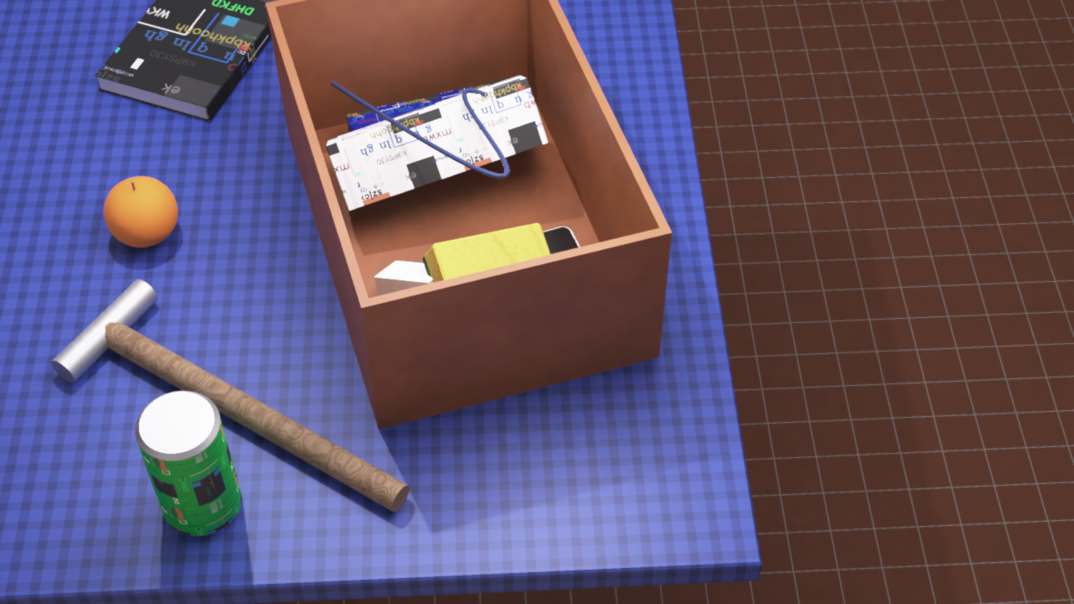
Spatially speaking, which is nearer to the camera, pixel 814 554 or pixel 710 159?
pixel 814 554

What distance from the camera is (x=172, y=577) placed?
1266 mm

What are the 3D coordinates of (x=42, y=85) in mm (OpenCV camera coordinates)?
(-515, -225, 1626)

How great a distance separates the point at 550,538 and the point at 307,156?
40.6 centimetres

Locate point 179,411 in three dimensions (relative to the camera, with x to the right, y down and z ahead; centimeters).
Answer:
(-27.9, 8.6, 122.0)

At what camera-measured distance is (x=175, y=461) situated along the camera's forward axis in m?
1.198

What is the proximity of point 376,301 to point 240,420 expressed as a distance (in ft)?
0.661

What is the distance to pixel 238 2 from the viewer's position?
1.676 meters

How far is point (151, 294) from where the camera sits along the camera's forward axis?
1.426 m

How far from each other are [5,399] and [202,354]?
17.4 centimetres

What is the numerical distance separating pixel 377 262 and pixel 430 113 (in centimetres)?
14.9

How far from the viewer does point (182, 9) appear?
65.73 inches

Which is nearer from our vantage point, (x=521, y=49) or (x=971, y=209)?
(x=521, y=49)

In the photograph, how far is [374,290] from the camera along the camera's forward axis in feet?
4.757

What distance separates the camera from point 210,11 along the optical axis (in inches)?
65.66

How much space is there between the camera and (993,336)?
2323mm

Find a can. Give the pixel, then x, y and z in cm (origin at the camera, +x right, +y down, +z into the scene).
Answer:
[189,462], at (-26.8, 12.4, 120.3)

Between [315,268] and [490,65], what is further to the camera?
[490,65]
